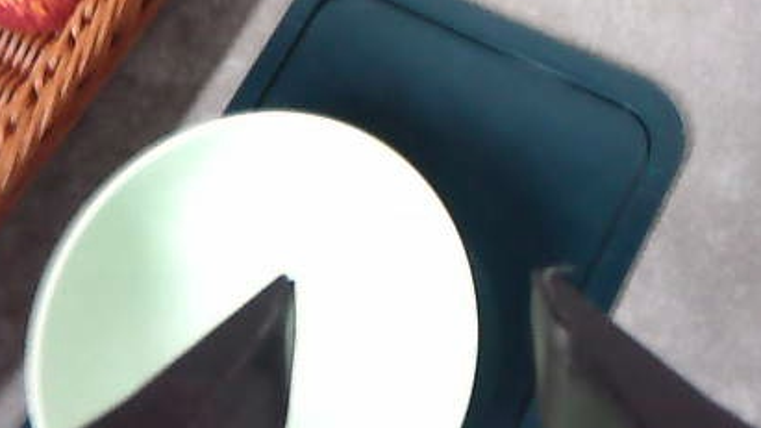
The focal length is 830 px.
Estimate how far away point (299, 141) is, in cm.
26.5
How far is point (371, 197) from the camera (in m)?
0.269
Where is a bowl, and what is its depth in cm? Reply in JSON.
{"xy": [249, 199], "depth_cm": 28.3}
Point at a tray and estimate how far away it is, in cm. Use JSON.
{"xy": [548, 149], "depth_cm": 30.7}
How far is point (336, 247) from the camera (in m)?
0.289
